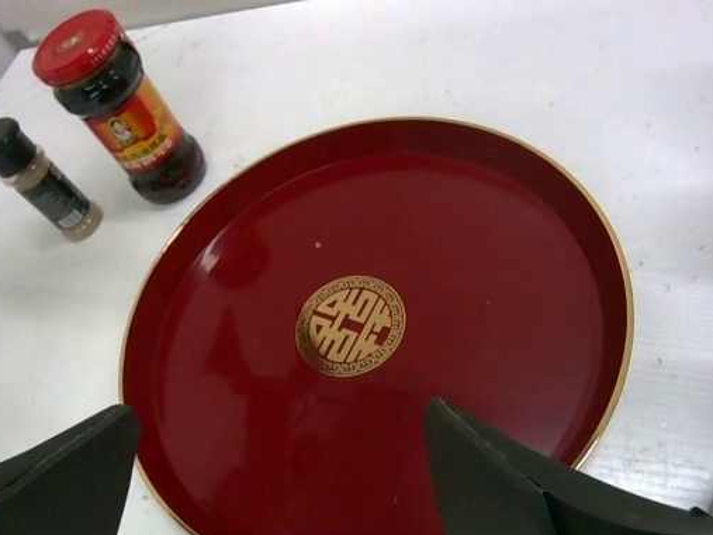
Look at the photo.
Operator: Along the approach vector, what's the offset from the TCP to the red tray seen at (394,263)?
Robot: 18.3 cm
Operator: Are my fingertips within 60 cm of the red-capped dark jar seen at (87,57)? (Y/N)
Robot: Y
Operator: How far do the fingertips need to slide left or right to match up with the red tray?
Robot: right: 6.8 cm
